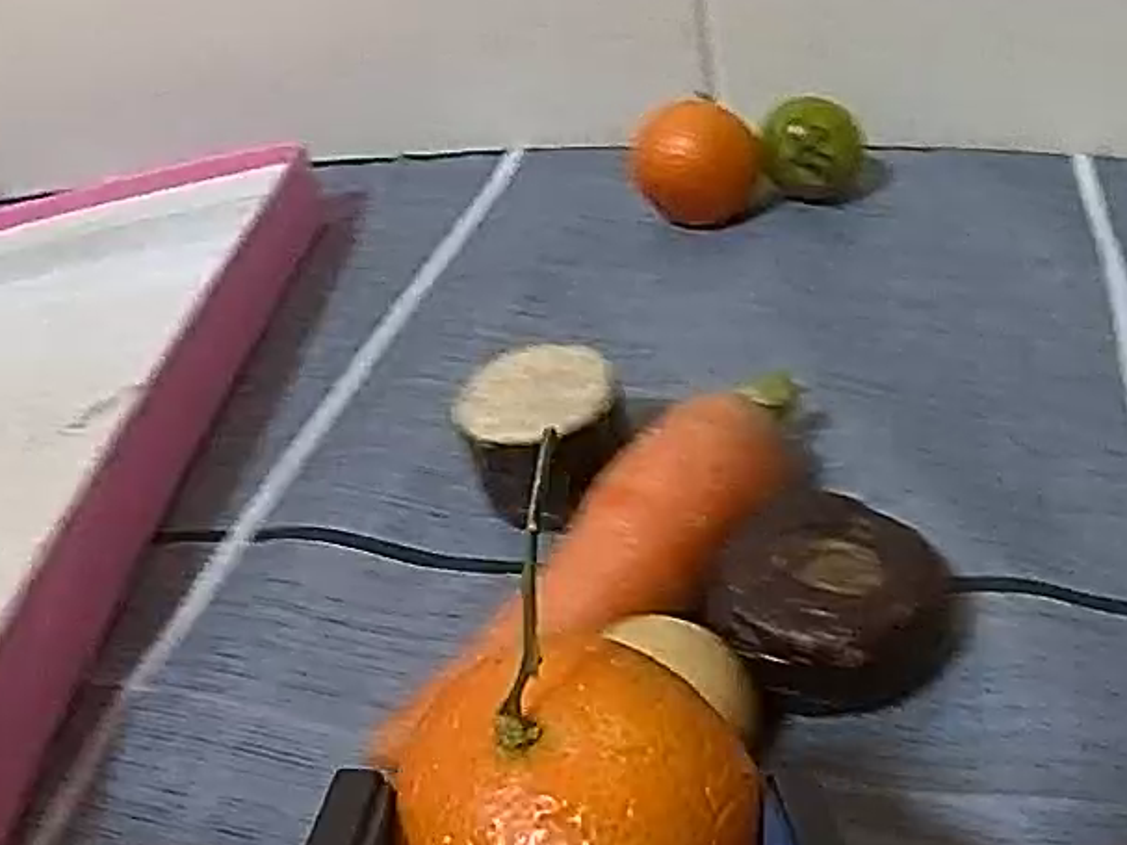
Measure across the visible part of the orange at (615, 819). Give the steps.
Real size ~ 3.5 cm
Edges: (396, 819), (756, 819)
Size in pixels = 756 - 396 = 360 px
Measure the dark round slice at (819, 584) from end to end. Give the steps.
Real size ~ 4.0 cm
Edges: (760, 513), (906, 690)
Size in pixels = sqrt((906 - 760)**2 + (690 - 513)**2) = 229 px
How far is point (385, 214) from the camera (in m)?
0.38
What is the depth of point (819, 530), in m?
0.20
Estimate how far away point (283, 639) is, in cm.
22.3
